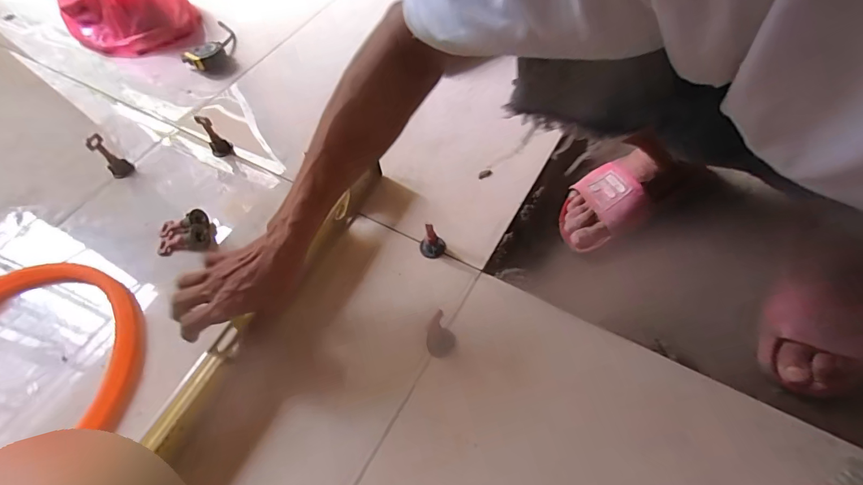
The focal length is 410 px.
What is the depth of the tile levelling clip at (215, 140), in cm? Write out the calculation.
Opposite edges: (202, 116), (224, 157)
Actual size ≈ 7.5 cm
Apparent size = √((224 − 202)² + (157 − 116)²) = 47 px
Depth = focal length × actual size / apparent size = 410 × 7.5 / 47 = 65.4 cm
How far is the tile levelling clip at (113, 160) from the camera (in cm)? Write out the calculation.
Opposite edges: (86, 138), (129, 175)
Actual size ≈ 8.8 cm
Apparent size = √((129 − 86)² + (175 − 138)²) = 57 px
Depth = focal length × actual size / apparent size = 410 × 8.8 / 57 = 63.3 cm
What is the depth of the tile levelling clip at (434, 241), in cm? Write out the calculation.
Opposite edges: (430, 223), (430, 259)
Actual size ≈ 4.5 cm
Apparent size = 259 − 223 = 36 px
Depth = focal length × actual size / apparent size = 410 × 4.5 / 36 = 51.2 cm
